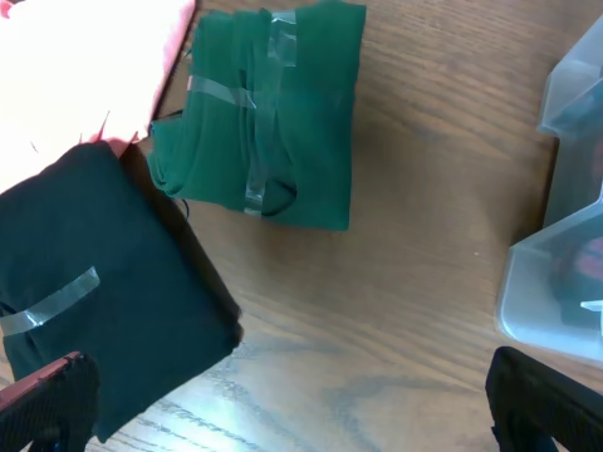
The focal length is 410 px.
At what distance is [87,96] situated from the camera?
29.2 cm

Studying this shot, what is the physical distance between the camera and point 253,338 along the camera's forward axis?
29.4cm

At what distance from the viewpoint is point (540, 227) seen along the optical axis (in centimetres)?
32.6

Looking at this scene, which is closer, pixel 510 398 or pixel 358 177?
pixel 510 398

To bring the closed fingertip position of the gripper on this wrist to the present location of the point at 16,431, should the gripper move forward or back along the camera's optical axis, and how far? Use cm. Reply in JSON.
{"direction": "back", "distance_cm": 2.9}

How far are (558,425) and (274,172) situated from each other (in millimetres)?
225

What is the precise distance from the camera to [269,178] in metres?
0.276

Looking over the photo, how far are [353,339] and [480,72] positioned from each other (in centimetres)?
24.8

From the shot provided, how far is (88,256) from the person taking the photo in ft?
0.837

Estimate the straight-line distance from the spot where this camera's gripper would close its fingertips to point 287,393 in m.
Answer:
0.211

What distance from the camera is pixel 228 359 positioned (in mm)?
290

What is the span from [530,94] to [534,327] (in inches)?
8.00

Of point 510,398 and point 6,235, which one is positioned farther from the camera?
point 6,235

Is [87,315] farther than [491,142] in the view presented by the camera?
No

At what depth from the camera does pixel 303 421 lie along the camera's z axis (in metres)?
0.285

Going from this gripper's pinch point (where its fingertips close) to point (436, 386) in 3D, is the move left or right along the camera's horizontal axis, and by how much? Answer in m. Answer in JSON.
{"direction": "right", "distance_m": 0.102}

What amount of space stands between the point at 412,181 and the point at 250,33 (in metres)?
0.166

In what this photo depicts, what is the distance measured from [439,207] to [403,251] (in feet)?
0.151

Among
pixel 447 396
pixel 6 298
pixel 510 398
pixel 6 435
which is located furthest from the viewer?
pixel 447 396

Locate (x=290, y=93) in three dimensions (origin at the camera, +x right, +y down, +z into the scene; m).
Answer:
(-0.008, -0.094, 0.289)

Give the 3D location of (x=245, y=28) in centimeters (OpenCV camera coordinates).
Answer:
(-4.1, -14.4, 29.4)

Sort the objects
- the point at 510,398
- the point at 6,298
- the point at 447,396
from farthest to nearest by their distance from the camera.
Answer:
the point at 447,396 > the point at 6,298 > the point at 510,398

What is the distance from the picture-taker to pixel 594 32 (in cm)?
28.1

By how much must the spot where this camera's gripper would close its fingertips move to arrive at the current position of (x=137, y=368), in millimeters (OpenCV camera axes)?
(-95, 53, 148)

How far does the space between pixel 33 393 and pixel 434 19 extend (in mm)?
394

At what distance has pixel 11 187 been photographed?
26.2 centimetres

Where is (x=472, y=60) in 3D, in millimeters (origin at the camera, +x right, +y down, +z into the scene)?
(146, -141, 353)
